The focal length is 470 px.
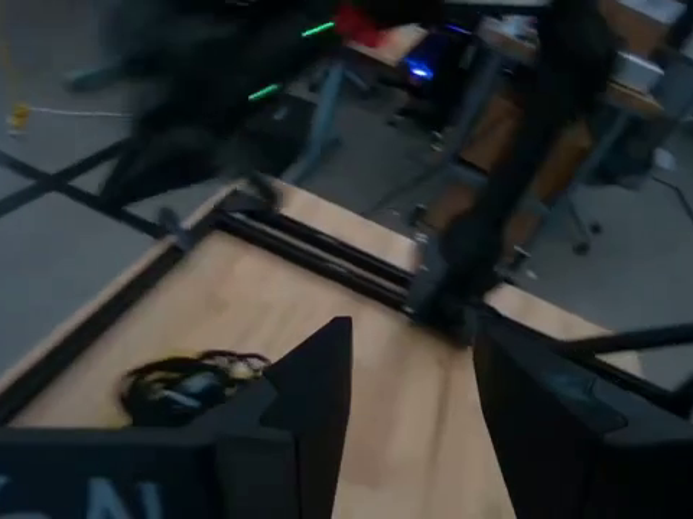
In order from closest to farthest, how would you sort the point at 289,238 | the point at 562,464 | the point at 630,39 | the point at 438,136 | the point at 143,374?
the point at 562,464 < the point at 143,374 < the point at 289,238 < the point at 630,39 < the point at 438,136

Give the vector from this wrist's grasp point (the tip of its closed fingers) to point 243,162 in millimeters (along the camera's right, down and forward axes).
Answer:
(-78, -77, 171)

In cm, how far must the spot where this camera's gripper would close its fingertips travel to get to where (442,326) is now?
58.8

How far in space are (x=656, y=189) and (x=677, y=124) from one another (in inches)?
75.62

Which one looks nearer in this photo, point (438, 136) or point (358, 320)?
point (358, 320)

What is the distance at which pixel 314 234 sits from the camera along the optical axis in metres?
0.746

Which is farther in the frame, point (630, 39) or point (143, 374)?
point (630, 39)

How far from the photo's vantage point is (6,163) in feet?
6.603

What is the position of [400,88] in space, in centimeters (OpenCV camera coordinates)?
(44.9, -140.1, 381.6)

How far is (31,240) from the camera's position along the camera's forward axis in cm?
173.4

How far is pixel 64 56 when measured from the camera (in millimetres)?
2843

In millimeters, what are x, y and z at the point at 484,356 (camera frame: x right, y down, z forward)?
(29, 20, 96)

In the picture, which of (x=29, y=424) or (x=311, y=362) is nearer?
(x=311, y=362)

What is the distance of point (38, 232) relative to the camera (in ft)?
5.802

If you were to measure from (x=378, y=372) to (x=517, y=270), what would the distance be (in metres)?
2.068

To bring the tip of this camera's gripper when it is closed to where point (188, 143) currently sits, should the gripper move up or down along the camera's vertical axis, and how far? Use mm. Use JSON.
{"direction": "up", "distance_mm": 96}

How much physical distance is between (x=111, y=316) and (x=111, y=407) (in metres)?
0.113

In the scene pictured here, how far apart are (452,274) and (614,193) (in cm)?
379.8

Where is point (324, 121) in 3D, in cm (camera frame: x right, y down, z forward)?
(-11.8, -75.8, 259.3)

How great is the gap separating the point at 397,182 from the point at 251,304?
233.0cm

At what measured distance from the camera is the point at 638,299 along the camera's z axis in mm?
2600

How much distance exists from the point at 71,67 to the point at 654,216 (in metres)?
4.253

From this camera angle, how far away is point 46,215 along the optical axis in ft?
6.067

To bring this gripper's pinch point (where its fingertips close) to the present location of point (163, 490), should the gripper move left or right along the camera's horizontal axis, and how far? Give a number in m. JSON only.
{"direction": "left", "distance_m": 0.031}

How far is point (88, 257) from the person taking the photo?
175.3 centimetres

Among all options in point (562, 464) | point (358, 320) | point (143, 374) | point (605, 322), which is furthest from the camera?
point (605, 322)

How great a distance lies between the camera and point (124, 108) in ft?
8.524
